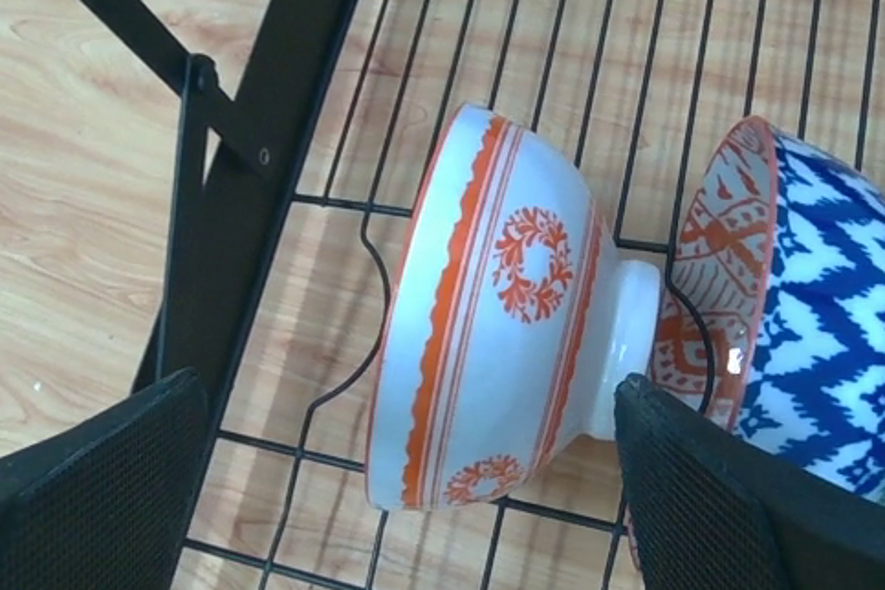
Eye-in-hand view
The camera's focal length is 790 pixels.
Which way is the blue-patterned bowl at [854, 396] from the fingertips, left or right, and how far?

With respect to the gripper tips, the lateral displacement of the blue-patterned bowl at [854, 396] is 8.3 centimeters to the right.

